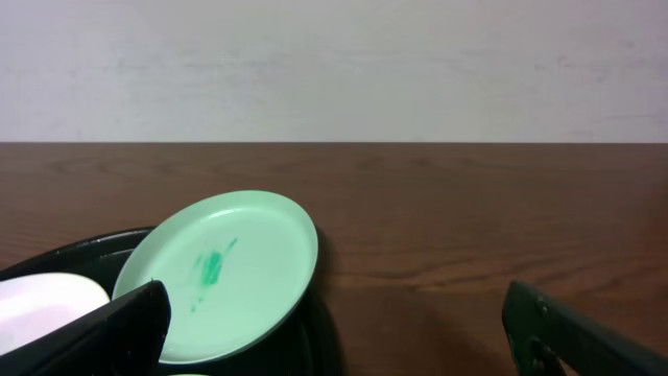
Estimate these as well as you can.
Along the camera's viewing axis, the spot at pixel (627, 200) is 41.8 cm out.
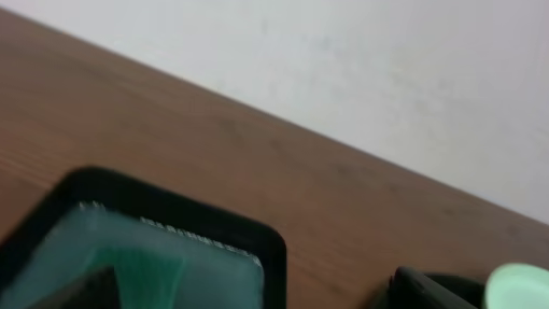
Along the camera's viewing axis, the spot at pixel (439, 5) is 52.2 cm out.
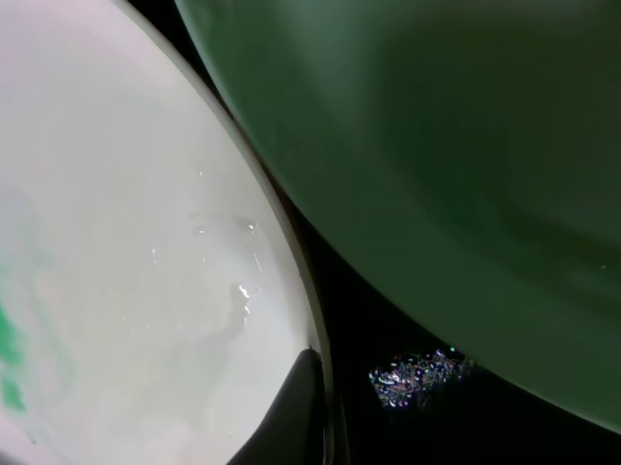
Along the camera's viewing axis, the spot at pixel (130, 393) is 12.2 cm out.
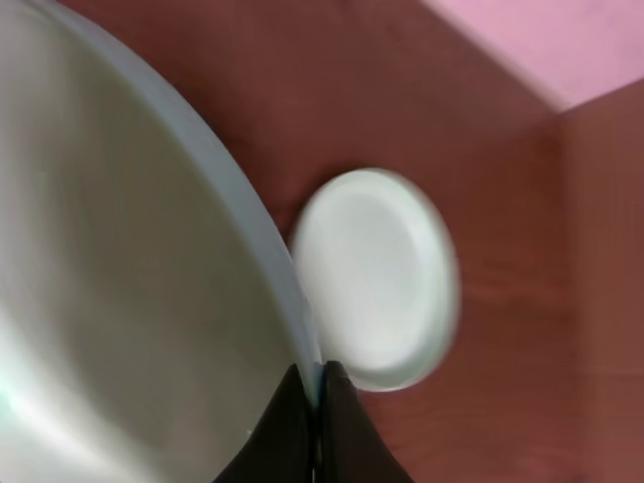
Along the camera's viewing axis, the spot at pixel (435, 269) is 43.4 cm out.
